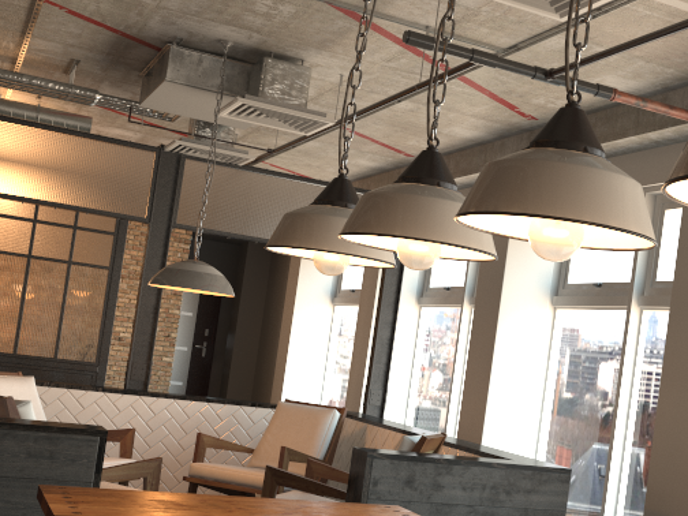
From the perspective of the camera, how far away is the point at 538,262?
27.7ft

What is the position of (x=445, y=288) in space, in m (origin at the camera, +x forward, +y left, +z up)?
(10.58, -0.95, -0.28)

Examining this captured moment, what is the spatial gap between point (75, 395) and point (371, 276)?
3.39 metres

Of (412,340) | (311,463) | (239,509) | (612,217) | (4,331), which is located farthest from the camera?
(412,340)

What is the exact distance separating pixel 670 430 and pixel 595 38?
2124 mm

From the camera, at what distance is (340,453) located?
9051mm

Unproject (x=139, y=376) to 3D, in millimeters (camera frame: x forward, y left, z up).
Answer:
(9561, 1557, -951)

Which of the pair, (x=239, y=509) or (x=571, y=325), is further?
(x=571, y=325)

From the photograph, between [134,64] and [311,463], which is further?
[134,64]

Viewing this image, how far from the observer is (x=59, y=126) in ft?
33.4

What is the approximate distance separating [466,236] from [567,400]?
5.90 m

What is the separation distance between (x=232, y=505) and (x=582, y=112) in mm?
2071

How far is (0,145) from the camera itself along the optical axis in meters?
9.35

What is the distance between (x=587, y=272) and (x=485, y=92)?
1.61 m

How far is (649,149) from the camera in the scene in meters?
7.27

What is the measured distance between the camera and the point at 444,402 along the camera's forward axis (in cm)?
1028

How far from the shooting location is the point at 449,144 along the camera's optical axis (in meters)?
9.44

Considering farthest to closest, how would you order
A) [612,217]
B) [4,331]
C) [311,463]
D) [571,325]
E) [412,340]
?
1. [412,340]
2. [4,331]
3. [571,325]
4. [311,463]
5. [612,217]

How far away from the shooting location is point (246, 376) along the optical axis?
53.5 feet

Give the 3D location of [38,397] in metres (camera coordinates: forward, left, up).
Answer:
(7.96, 1.91, -0.92)

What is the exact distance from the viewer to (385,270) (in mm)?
10164

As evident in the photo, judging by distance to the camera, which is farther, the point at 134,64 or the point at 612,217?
the point at 134,64

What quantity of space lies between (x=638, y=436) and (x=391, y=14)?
3.07 m
